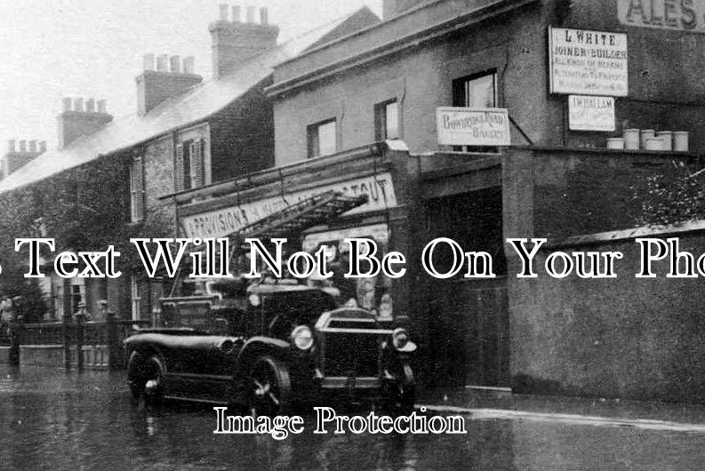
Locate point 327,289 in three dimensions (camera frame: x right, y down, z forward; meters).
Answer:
(-0.33, 0.71, 14.39)

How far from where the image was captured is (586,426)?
12104 millimetres

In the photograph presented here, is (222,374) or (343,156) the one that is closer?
(222,374)

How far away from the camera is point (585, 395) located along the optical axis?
15138 millimetres

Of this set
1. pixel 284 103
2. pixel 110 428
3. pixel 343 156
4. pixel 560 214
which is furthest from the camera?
pixel 284 103

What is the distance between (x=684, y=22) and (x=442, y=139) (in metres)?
4.97

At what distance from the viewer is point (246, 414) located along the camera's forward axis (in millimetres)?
13661

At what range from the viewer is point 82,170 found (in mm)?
34376

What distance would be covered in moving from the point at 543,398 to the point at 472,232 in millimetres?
4570

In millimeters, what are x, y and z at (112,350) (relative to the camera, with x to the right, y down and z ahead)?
(-5613, 2691, 25218)

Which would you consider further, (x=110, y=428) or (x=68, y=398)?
(x=68, y=398)

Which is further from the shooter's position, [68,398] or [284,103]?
[284,103]

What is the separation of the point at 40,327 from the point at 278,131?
9.88m

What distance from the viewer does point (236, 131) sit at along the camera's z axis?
29.5 meters

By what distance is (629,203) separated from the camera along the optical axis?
679 inches

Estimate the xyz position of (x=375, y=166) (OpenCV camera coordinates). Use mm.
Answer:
(417, -1246, 19688)

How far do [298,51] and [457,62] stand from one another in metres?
11.9

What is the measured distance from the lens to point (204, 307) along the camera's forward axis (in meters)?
14.8

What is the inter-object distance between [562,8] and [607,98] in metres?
1.66

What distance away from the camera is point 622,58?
18225 mm

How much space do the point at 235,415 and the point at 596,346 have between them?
5.07 meters

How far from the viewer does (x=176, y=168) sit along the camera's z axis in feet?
101

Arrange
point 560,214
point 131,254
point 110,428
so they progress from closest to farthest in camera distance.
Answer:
point 110,428 < point 560,214 < point 131,254
